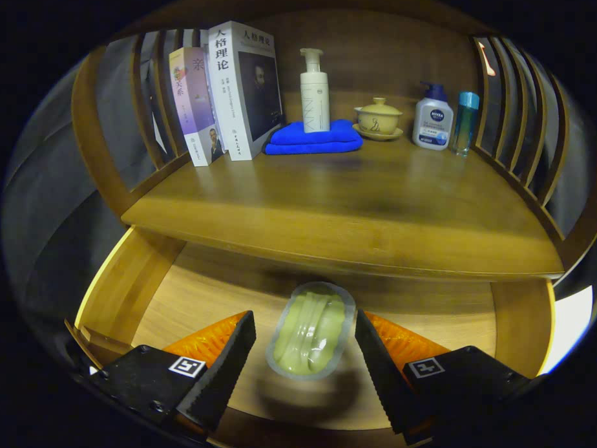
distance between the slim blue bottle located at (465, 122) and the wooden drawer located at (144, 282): 55 cm.
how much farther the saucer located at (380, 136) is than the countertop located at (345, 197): 10 cm.
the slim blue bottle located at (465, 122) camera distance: 22 cm.
